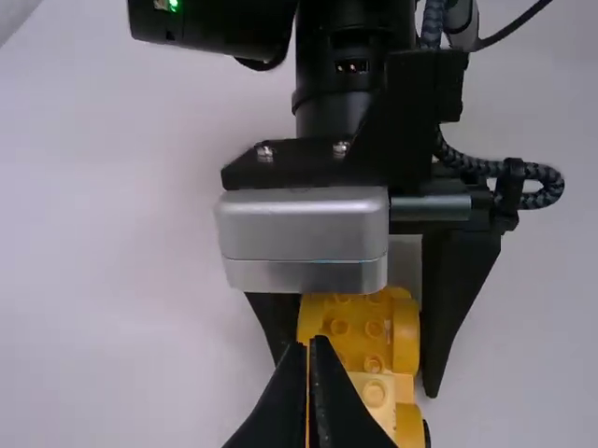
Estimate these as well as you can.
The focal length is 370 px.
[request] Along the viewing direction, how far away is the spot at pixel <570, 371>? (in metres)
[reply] about 0.172 m
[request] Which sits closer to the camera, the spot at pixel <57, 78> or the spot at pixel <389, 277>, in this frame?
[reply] the spot at pixel <389, 277>
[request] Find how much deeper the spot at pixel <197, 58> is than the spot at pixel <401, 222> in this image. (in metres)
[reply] about 0.213 m
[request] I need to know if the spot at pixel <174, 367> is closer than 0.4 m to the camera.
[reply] yep
